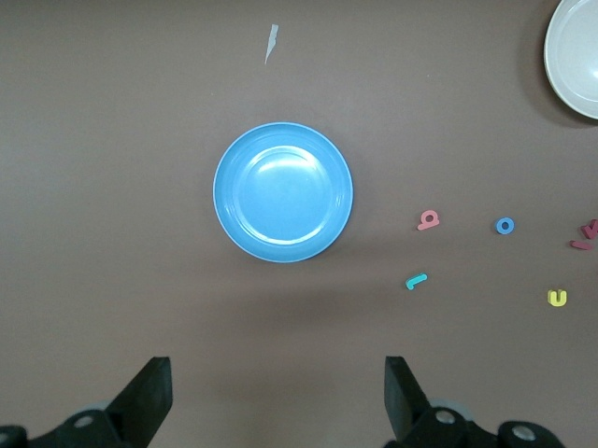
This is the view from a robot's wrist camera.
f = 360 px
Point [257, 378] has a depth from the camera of fifty-eight centimetres.
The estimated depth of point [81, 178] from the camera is fifty-four centimetres.
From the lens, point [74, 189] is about fifty-five centimetres away.
